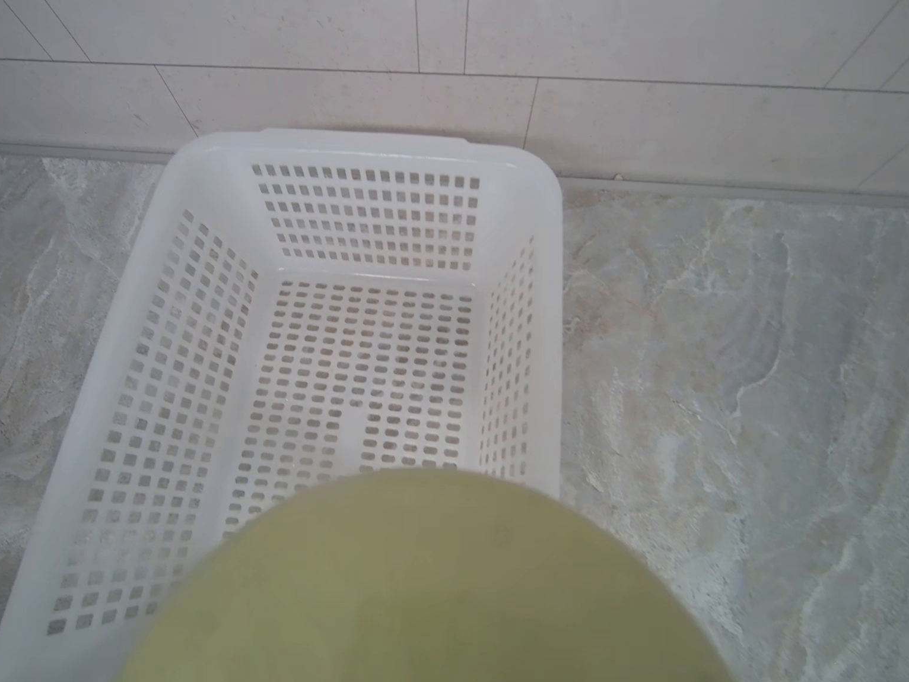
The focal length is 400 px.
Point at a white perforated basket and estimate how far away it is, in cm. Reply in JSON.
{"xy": [330, 335], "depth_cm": 34.9}
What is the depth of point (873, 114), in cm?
31.7
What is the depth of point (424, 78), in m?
0.330
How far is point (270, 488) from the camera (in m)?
0.315
